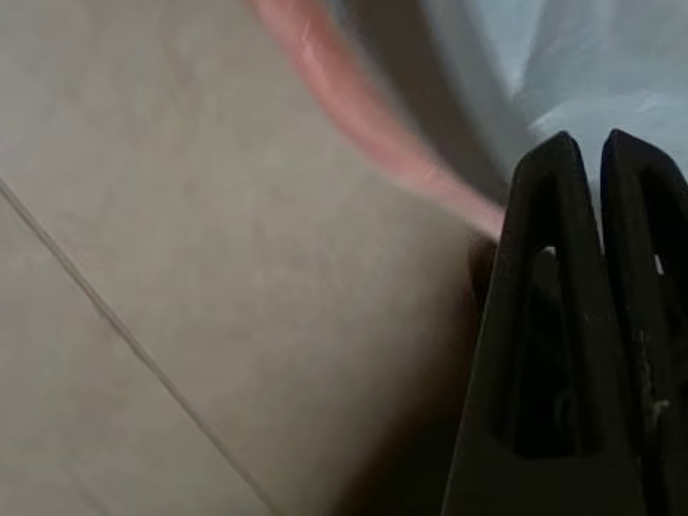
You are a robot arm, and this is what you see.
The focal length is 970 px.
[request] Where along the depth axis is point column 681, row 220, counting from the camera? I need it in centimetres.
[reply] 11 centimetres
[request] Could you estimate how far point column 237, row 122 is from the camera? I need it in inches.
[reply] 19 inches
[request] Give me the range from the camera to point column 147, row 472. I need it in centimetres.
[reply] 55 centimetres
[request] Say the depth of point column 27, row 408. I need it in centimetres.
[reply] 50 centimetres
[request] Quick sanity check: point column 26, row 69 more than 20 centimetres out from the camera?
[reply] yep
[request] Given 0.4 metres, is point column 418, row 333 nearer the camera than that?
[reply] nope
